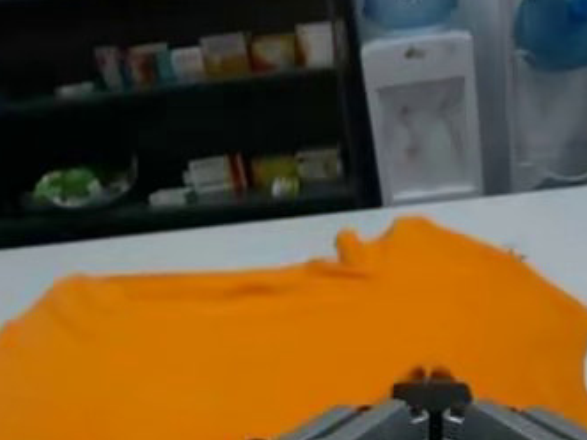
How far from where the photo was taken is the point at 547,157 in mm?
1906

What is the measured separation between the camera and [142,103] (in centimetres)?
214.3

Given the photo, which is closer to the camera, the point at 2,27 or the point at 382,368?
the point at 382,368

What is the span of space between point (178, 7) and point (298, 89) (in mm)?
462

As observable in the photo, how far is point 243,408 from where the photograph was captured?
0.418 m

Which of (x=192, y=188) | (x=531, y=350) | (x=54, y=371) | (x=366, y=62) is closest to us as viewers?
(x=531, y=350)

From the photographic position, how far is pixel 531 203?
0.640 meters

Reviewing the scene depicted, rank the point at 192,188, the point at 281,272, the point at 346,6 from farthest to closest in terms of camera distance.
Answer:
the point at 192,188 → the point at 346,6 → the point at 281,272

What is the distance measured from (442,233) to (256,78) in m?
1.240

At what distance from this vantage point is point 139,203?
210.1cm

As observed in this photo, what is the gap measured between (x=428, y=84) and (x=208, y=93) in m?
0.828

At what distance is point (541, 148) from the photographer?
6.242 ft

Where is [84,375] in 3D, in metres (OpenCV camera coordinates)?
(-0.169, 0.128, 0.509)

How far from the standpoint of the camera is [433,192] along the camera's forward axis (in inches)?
65.66

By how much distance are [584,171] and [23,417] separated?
74.46 inches

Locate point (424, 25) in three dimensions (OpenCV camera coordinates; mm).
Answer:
(364, -535, 1588)

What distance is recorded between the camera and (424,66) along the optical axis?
5.004 ft

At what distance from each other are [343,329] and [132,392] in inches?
6.68

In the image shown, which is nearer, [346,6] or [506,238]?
[506,238]

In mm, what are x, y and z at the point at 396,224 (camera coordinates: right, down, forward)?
(114, 5, 629)

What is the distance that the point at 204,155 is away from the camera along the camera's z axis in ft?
7.090

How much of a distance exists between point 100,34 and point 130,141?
358 millimetres
